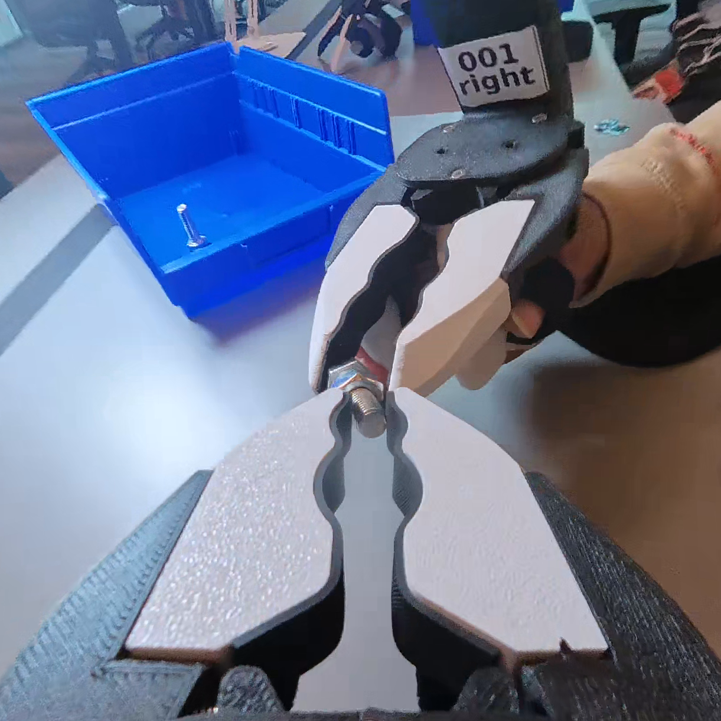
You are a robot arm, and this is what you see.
What depth would a depth sensor at the camera report for the grey table at (x=80, y=412) (cm)? Return JSON.
=> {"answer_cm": 32.5}
Camera distance of the bolt at (x=367, y=412) (cm)? Return JSON.
=> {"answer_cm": 14.1}
the depth at the blue bin at (x=233, y=179) (cm)? Return JSON.
=> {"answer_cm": 56.3}
What depth would a depth sensor at the camera report for the nut at (x=347, y=374) (cm)? Return JSON.
=> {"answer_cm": 15.6}
How far does pixel (x=615, y=659) lie from the point of view of this shot (cm)? Return JSON.
=> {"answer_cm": 5.7}
